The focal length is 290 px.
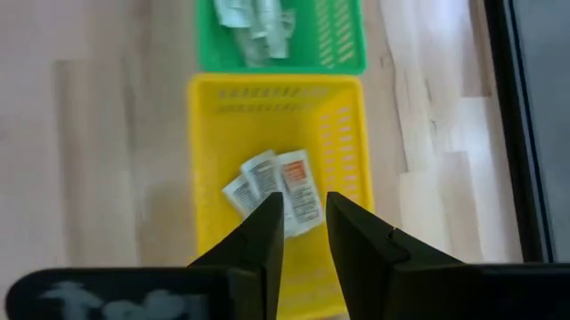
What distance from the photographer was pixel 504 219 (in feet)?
0.97

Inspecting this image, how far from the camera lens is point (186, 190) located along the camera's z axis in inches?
8.44

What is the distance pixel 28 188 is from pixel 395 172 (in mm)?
280

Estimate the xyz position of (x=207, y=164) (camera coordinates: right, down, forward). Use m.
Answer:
(-0.055, 0.004, 0.213)

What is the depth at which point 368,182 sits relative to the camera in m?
0.19

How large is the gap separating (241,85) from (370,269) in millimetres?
138

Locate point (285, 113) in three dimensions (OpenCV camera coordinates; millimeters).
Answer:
(2, -37, 234)

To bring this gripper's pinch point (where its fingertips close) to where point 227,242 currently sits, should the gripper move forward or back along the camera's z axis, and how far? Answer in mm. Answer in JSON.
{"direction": "back", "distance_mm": 40}

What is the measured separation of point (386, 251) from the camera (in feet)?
0.21

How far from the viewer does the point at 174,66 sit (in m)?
0.22

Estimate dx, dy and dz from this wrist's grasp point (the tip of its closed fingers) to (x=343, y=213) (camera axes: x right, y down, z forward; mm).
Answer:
(8, -2, -21)

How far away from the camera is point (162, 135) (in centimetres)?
21.2

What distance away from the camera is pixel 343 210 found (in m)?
0.09

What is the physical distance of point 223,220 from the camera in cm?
21.8

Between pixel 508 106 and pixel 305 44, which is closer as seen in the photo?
pixel 305 44

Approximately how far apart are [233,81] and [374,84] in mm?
149

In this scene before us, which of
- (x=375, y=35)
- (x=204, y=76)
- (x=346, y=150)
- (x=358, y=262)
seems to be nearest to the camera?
(x=358, y=262)

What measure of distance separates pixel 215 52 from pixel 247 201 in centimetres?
11.7

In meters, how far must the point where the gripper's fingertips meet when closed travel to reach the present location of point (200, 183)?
0.08

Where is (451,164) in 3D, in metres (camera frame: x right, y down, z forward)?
(0.164, 0.004, 0.283)

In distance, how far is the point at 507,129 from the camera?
306 mm

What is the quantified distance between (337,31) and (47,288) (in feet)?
0.75

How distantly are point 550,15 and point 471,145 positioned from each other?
0.19m

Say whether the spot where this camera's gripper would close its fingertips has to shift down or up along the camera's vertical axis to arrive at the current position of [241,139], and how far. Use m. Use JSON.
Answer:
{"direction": "up", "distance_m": 0.035}

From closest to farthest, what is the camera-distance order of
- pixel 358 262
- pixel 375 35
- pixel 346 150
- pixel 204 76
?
pixel 358 262, pixel 204 76, pixel 346 150, pixel 375 35

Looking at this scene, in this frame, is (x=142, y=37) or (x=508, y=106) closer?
(x=142, y=37)

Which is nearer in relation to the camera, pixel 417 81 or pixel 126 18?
pixel 126 18
